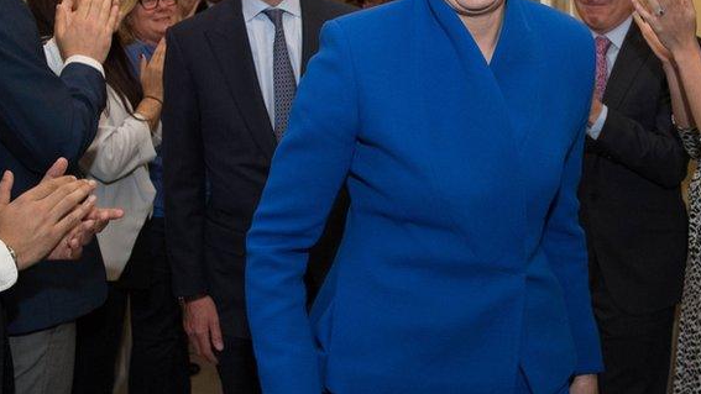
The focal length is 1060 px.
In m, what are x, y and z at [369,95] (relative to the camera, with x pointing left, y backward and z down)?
(-0.03, -1.56, -0.15)

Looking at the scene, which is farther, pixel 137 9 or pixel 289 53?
pixel 137 9

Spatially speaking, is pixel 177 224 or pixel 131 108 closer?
pixel 177 224

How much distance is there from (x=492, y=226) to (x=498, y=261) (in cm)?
5

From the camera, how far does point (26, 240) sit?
6.00 ft

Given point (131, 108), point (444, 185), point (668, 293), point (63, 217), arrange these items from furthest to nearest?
point (131, 108) → point (668, 293) → point (63, 217) → point (444, 185)

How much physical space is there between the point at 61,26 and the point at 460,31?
1172 mm

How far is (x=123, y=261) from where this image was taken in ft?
10.2

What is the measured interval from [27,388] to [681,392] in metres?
1.53

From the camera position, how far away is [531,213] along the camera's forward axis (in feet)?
5.32

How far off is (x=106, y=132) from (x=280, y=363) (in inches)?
63.7

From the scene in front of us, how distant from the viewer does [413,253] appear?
62.8 inches

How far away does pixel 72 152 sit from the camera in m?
2.23

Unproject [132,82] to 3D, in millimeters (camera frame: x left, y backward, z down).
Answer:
(699, -3419, -370)

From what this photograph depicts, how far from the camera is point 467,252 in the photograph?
1580 millimetres

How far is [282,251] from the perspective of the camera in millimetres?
1620

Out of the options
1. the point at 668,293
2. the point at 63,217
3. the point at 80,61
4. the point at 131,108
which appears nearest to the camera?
the point at 63,217

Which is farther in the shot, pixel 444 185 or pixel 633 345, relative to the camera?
pixel 633 345

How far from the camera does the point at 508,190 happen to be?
1574 millimetres

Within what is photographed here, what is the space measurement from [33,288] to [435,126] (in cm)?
112

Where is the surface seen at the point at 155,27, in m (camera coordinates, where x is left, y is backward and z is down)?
(0.77, -4.16, -0.67)

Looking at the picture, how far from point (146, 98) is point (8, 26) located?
129 centimetres

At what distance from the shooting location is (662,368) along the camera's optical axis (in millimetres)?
2898
